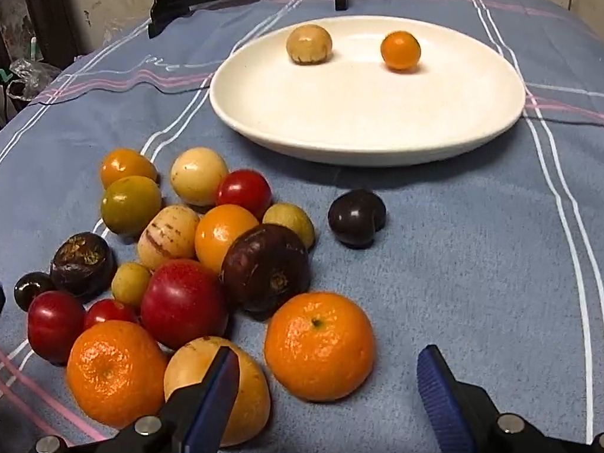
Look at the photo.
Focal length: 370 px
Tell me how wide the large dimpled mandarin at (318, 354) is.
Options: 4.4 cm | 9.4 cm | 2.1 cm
4.4 cm

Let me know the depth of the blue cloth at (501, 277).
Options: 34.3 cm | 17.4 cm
17.4 cm

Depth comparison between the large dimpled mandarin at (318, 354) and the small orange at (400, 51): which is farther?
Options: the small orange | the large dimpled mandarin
the small orange

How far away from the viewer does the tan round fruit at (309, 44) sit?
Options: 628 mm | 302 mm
302 mm

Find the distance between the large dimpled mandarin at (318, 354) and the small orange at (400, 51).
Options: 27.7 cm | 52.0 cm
27.7 cm

